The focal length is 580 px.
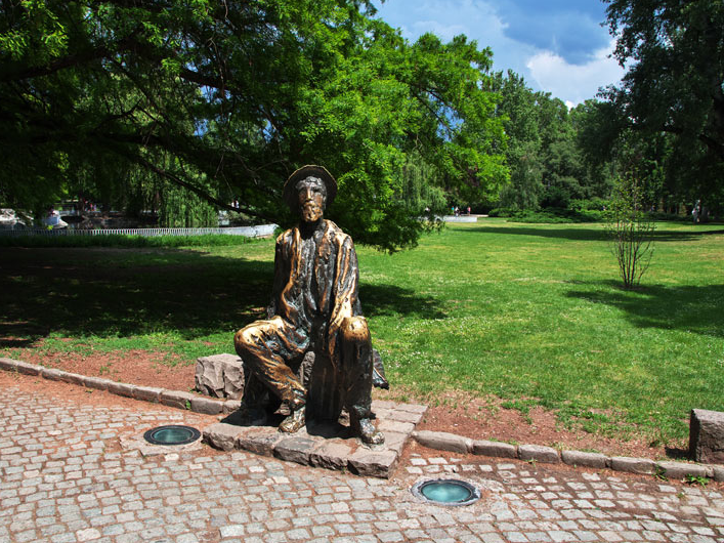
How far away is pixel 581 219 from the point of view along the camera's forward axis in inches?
2656

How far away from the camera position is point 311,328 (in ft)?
19.3

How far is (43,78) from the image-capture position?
13.7 meters

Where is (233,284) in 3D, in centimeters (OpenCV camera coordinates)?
(-371, 37, 1654)

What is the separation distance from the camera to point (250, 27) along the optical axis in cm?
1014

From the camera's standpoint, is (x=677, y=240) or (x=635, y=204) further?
(x=677, y=240)

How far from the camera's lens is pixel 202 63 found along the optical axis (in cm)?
1044

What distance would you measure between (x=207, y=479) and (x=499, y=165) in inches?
384

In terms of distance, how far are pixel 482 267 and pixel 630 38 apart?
26548 millimetres

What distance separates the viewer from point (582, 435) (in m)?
6.26

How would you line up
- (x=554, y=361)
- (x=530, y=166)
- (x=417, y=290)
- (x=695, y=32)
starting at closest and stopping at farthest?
(x=554, y=361)
(x=417, y=290)
(x=695, y=32)
(x=530, y=166)

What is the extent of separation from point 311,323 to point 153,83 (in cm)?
750

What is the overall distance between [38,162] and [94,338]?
8985 millimetres

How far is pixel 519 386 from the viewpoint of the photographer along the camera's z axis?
7.79m

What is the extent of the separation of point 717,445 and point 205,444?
190 inches

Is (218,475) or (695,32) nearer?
(218,475)

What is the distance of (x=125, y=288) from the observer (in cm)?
1509

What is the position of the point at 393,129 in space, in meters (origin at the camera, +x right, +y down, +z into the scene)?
(0.56, -2.55, 10.49)

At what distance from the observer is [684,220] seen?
68293 millimetres

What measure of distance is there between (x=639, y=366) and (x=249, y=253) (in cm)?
2040

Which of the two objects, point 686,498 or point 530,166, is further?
point 530,166

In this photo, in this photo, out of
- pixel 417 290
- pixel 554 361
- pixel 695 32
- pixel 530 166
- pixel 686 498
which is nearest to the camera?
pixel 686 498

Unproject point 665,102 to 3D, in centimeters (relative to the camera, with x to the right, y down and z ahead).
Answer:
(1704, -950, 3386)
